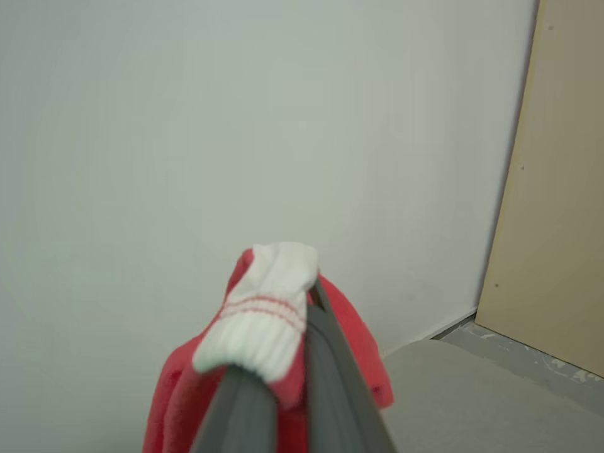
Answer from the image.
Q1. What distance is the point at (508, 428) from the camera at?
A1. ~19.7 inches

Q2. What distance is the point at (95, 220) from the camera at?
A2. ~17.7 inches

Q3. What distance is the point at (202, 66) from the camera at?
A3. ~19.2 inches

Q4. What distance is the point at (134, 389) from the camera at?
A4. ~21.3 inches

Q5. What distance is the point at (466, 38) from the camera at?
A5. ~31.2 inches

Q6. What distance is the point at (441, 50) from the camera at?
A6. ~30.0 inches

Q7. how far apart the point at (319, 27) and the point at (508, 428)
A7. ~29.9 inches

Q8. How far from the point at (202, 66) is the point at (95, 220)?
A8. ~11.7 inches

